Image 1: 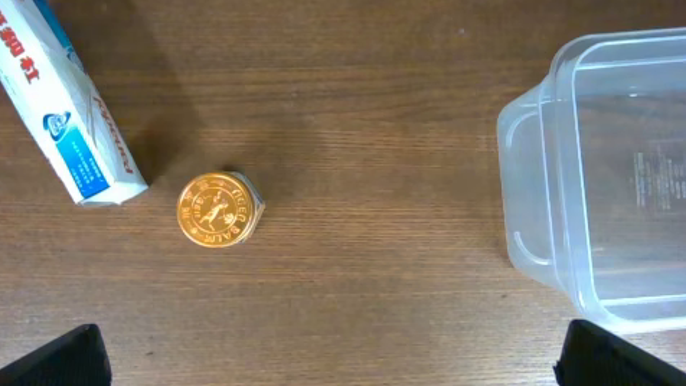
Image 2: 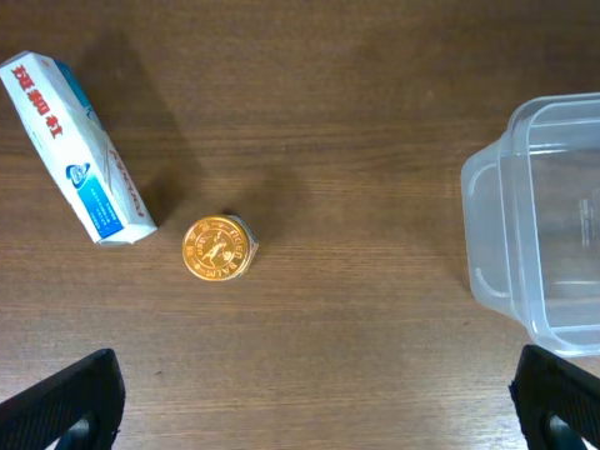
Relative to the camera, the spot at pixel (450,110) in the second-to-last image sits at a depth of 302 mm.
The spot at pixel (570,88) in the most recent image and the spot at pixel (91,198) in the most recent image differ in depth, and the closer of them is the spot at pixel (91,198) in the most recent image.
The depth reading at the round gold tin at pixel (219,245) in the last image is 240 mm.
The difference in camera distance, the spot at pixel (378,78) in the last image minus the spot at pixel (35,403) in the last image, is 230 mm.
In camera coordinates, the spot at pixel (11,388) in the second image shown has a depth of 289 mm.
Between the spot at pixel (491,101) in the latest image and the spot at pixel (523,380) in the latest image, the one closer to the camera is the spot at pixel (523,380) in the latest image.
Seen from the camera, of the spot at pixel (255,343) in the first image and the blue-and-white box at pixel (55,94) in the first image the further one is the spot at pixel (255,343) in the first image.
